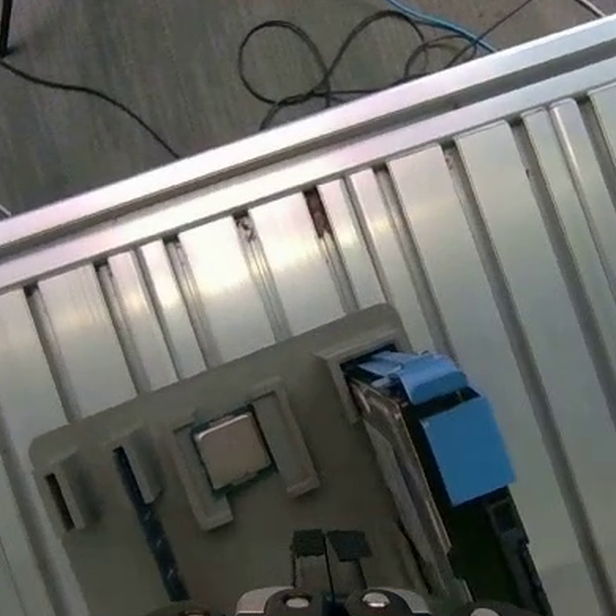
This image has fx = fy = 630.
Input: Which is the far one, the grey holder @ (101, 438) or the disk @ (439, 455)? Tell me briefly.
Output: Probably the grey holder.
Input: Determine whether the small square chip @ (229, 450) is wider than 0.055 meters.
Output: no
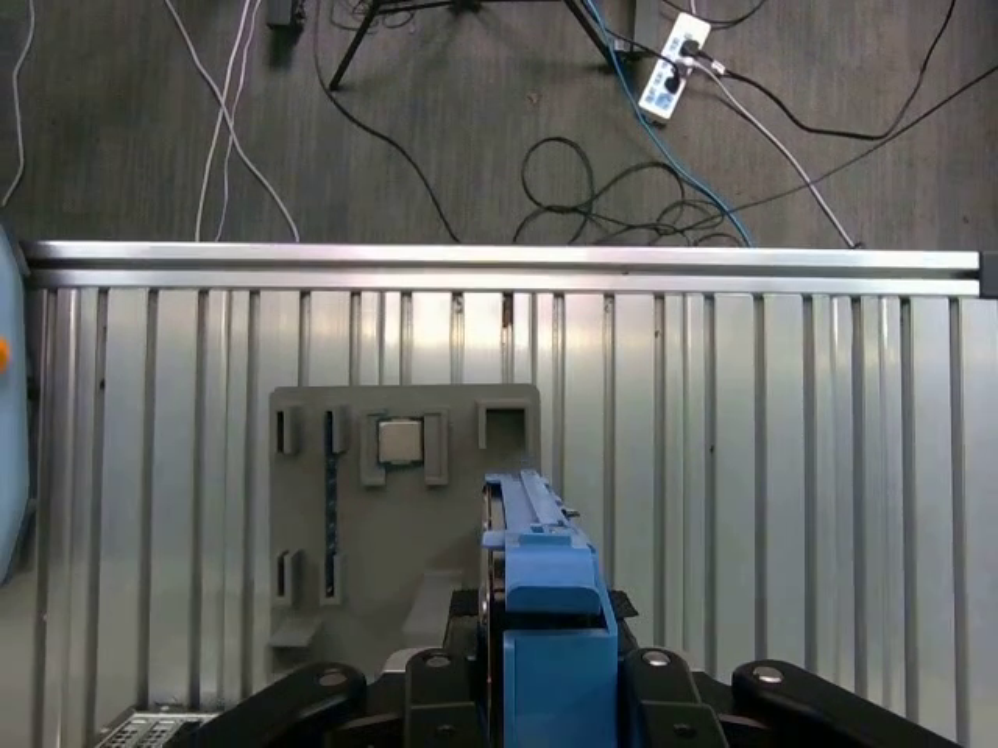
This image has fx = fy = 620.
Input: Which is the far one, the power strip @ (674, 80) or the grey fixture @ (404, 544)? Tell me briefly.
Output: Probably the power strip.
